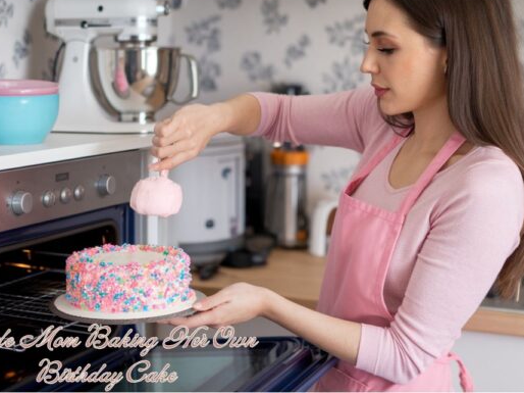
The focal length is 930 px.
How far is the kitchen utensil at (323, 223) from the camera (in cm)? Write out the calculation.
Endpoints: (328, 198), (313, 256)
True size ≈ 16.5 cm
Apparent size = sqrt((328 - 313)^2 + (256 - 198)^2) = 60 px
Depth = focal length * true size / apparent size = 930 * 16.5 / 60 = 255.8 cm
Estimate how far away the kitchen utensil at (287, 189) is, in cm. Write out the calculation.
Endpoints: (287, 143), (286, 247)
True size ≈ 30.2 cm
Apparent size = sqrt((287 - 286)^2 + (247 - 143)^2) = 104 px
Depth = focal length * true size / apparent size = 930 * 30.2 / 104 = 270.1 cm
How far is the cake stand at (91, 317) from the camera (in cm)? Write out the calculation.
Endpoints: (51, 302), (202, 298)
True size ≈ 22.2 cm
Apparent size = sqrt((202 - 51)^2 + (302 - 298)^2) = 151 px
Depth = focal length * true size / apparent size = 930 * 22.2 / 151 = 136.7 cm
